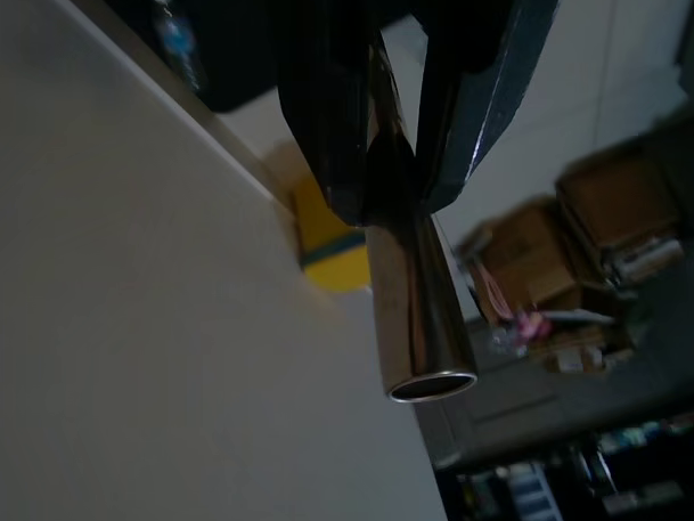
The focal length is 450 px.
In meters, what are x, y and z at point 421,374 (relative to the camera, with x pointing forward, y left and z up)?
(0.079, -0.013, -0.020)

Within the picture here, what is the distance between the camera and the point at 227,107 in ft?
2.95

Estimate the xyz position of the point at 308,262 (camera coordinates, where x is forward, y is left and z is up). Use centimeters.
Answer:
(103.0, 8.7, -0.5)

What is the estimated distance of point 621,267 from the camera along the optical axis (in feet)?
4.29

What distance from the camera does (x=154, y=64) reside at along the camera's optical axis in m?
0.77

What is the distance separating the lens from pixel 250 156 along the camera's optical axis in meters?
1.00

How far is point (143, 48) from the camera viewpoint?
0.75m

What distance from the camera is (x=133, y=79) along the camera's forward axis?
0.72 metres

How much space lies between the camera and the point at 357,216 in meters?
0.10

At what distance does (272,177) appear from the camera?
1.08m

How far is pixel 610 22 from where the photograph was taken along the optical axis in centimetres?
93.7
